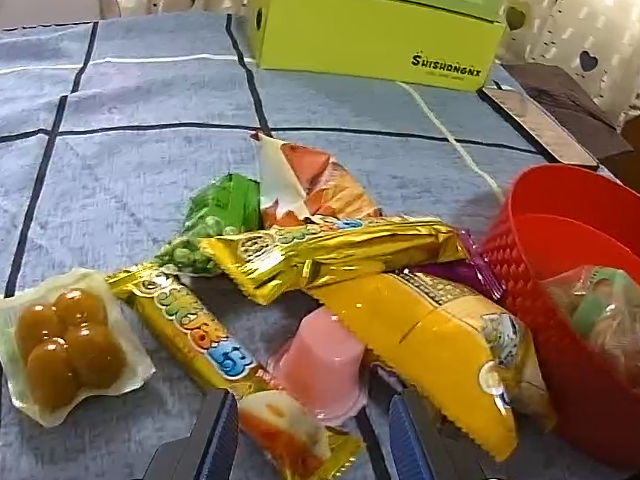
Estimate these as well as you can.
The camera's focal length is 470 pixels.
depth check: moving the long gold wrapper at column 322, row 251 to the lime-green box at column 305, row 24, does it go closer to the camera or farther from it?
Farther.
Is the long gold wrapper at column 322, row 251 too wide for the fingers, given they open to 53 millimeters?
No.
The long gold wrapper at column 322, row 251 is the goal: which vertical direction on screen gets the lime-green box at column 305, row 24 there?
Down.
